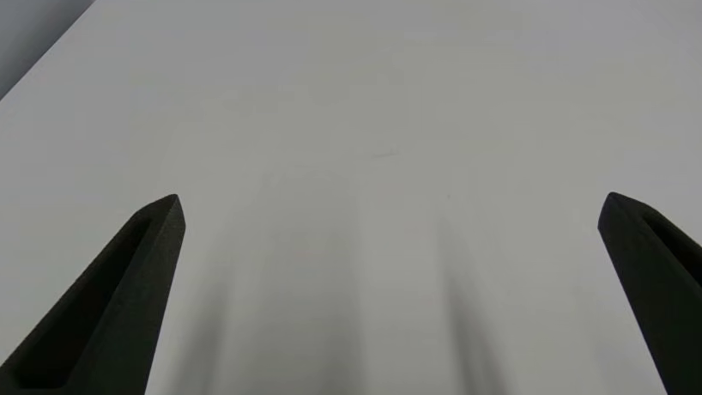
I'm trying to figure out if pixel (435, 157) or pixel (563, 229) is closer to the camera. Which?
Pixel (563, 229)
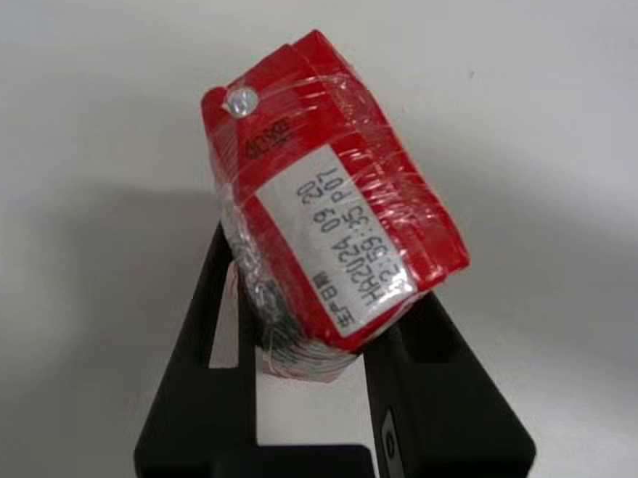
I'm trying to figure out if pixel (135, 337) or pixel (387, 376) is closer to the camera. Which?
Pixel (387, 376)
